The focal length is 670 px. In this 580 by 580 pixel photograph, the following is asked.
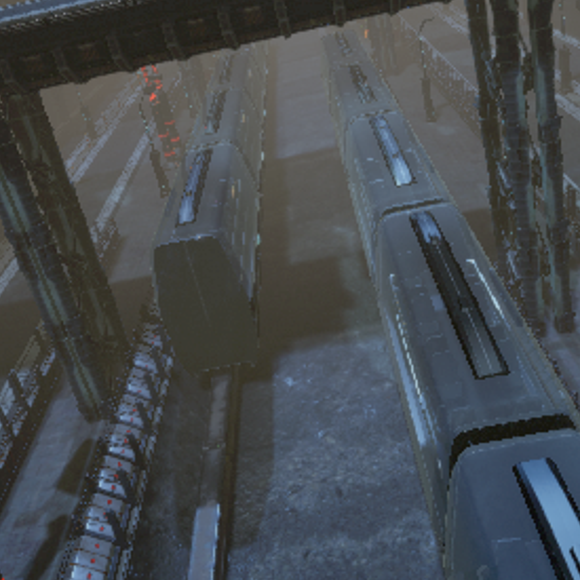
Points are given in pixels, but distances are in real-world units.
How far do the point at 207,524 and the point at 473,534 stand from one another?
26.0 feet

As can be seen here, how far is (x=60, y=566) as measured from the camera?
52.6 feet

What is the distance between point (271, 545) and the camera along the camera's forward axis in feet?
59.4

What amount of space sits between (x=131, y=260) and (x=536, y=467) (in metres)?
22.8

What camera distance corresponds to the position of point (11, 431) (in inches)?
804

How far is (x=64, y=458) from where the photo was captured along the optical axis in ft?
67.7

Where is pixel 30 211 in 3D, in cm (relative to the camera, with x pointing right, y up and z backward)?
(-689, 218, -1783)

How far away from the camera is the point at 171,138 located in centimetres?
4092

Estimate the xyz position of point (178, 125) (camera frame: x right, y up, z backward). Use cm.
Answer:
(-794, 1183, -4641)

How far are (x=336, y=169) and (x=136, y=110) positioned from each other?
76.0ft

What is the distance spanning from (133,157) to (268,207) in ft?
42.2

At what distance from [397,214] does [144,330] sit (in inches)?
406

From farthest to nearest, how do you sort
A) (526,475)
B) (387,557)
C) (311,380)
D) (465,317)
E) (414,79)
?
(414,79) > (311,380) > (387,557) > (465,317) > (526,475)

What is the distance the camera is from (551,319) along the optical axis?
2087 cm

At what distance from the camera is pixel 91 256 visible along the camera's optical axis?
70.7 ft

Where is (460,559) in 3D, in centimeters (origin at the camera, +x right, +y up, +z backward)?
(288, -437, -1251)

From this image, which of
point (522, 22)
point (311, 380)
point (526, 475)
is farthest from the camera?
point (522, 22)

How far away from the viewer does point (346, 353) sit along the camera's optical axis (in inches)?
924

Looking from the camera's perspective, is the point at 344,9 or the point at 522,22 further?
the point at 522,22

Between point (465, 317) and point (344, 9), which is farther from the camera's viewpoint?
point (344, 9)

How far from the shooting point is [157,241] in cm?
3130

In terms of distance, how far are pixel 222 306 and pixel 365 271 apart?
815 centimetres
